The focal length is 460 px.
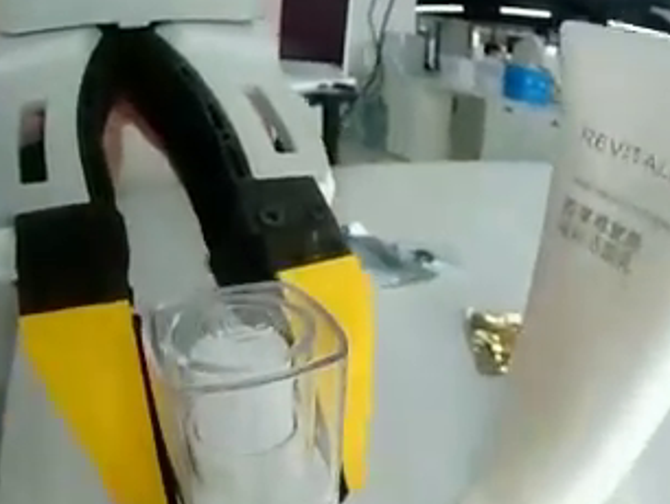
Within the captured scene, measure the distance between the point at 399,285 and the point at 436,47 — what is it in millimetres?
4935

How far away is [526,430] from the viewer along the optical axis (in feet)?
0.358

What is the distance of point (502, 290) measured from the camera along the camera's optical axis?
37.1 centimetres

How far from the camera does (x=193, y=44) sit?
118mm

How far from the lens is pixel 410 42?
3756 mm

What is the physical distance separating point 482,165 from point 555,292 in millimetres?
769

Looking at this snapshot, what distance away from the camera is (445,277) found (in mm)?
384

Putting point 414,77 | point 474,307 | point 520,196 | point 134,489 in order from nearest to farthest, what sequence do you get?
point 134,489 → point 474,307 → point 520,196 → point 414,77

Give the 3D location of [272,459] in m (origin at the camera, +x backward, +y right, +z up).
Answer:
(-0.062, -0.009, -0.030)

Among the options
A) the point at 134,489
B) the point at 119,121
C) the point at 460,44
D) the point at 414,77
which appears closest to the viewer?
the point at 134,489

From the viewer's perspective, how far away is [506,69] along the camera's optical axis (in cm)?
286.7

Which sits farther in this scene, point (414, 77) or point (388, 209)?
point (414, 77)

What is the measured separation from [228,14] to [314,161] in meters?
0.053

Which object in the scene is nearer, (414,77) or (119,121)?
(119,121)

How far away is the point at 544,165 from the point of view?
0.915 meters

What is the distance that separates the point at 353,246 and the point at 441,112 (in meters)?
3.624

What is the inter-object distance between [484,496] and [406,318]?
0.646 feet

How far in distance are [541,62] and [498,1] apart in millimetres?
1357

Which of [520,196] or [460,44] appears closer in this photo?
[520,196]

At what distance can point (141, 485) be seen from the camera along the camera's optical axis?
7.3 centimetres

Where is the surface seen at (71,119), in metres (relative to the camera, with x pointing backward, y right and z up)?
(-0.090, -0.057, 0.033)

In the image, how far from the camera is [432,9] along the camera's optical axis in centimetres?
478.2

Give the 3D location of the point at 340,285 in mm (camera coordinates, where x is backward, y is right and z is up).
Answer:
(-98, 1, -7)
